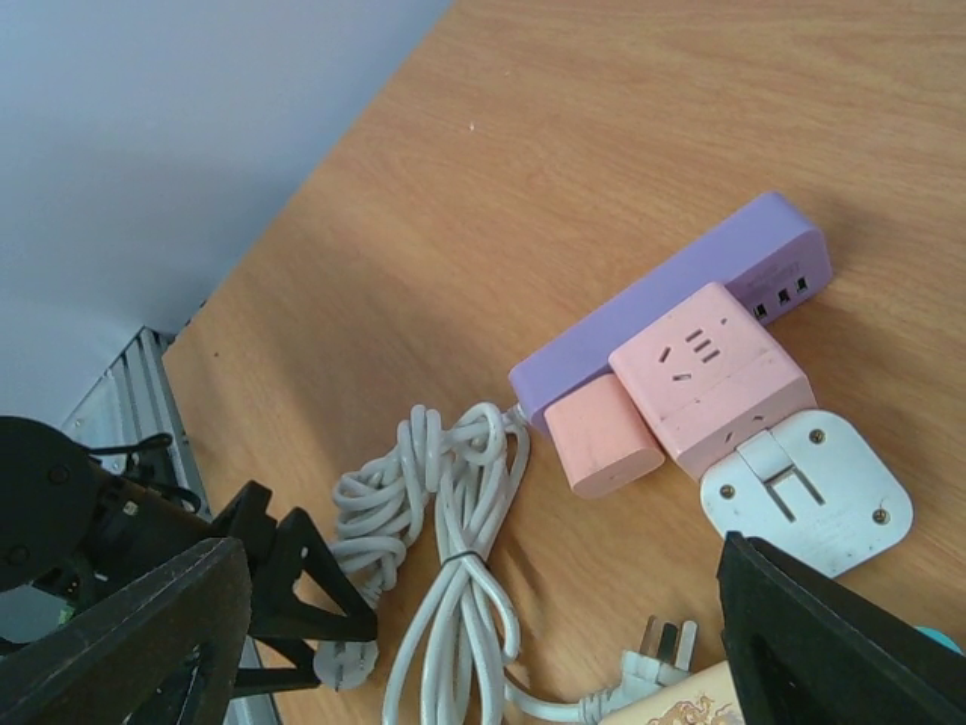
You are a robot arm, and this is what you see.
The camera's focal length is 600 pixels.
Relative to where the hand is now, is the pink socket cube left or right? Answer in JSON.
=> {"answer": "right"}
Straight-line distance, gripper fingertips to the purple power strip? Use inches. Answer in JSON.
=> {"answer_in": 8.2}
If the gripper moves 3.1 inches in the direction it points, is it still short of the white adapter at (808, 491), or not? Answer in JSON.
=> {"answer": true}
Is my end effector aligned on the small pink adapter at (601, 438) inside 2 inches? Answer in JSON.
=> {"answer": false}
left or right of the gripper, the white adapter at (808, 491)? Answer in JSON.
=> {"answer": "right"}
